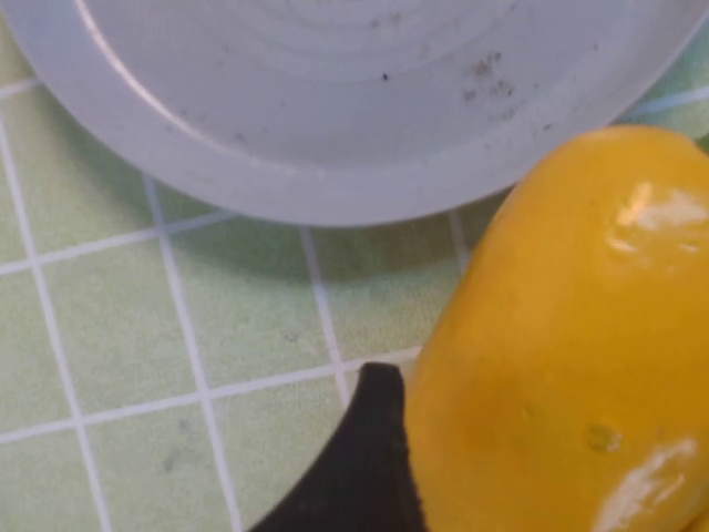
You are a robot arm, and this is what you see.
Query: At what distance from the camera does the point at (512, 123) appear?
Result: Approximately 0.161 meters
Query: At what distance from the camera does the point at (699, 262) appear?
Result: Approximately 0.109 meters
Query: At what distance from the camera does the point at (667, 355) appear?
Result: Approximately 0.108 meters
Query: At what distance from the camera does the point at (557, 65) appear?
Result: Approximately 0.159 meters
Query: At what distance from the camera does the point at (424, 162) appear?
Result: Approximately 0.165 meters
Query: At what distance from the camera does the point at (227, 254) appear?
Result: Approximately 0.180 meters
